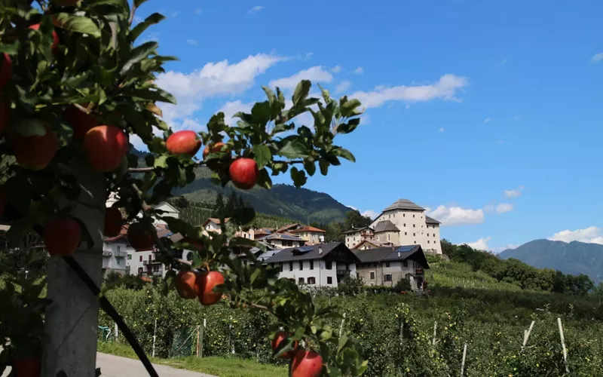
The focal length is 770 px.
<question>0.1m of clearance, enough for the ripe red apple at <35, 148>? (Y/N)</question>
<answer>Y</answer>
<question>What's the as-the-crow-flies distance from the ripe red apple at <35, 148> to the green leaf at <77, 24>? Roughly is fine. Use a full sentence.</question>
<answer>Between the ripe red apple at <35, 148> and the green leaf at <77, 24>, the distance is 0.2m.</answer>
